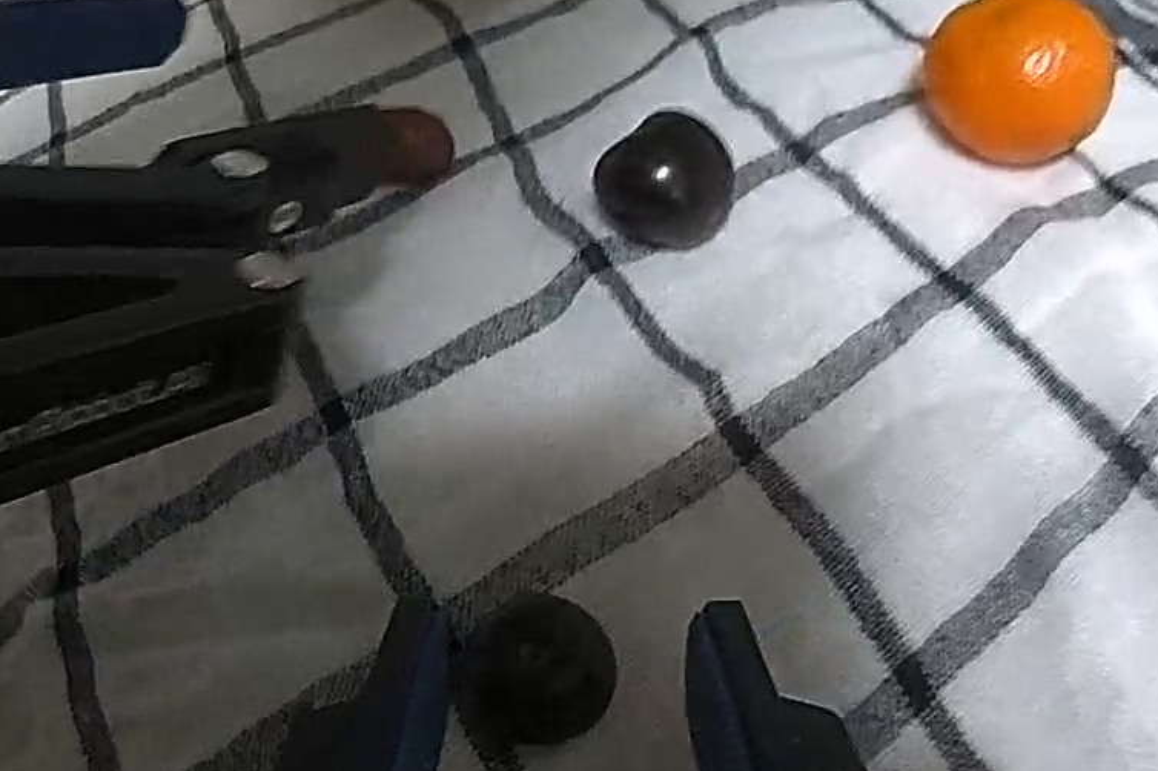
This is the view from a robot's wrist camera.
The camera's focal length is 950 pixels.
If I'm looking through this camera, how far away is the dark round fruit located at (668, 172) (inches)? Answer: 7.2 in
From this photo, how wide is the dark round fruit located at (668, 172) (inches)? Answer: 1.1 in
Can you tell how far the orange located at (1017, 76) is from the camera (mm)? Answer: 183 mm
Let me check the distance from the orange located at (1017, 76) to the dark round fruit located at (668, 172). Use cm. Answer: 8.3 cm
